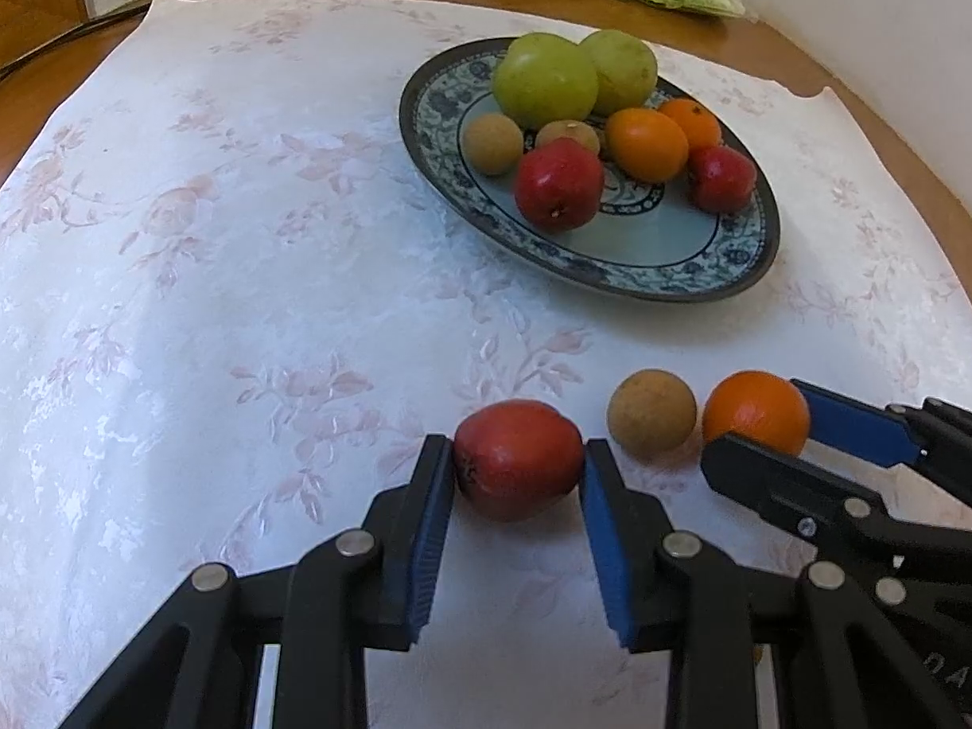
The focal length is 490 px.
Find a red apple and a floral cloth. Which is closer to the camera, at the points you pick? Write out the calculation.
Red apple: at (516, 451), depth ~ 10.3 cm
Floral cloth: at (211, 315), depth ~ 13.0 cm
Compare the depths: 10.3 < 13.0
Closer: red apple
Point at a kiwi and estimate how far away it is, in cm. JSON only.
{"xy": [653, 405], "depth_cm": 12.9}
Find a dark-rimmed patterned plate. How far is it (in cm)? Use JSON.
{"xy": [649, 243], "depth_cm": 18.5}
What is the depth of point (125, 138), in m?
0.159
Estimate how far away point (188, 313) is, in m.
0.128
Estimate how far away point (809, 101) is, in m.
0.359
